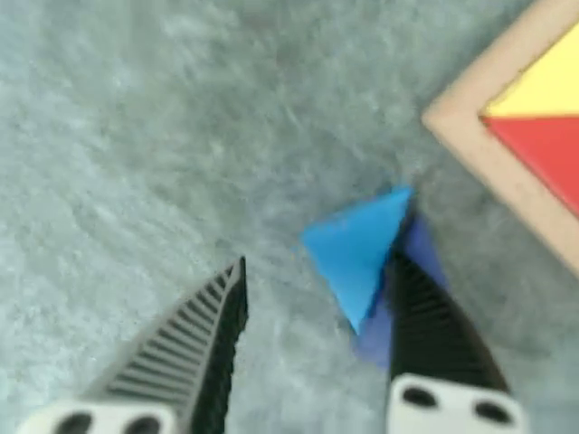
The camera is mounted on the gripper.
Question: If you stretched a string from the surface at (x=112, y=93) straight to the light blue triangle near (x=357, y=244), how long would it be?
Answer: Approximately 8.9 centimeters.

Question: If I'm looking through this camera, how far away is the light blue triangle near (x=357, y=244)?
Answer: Approximately 12.0 centimeters.

Question: Could you estimate how far the surface at (x=112, y=93) is from the camera?
Answer: Approximately 12.8 centimeters.

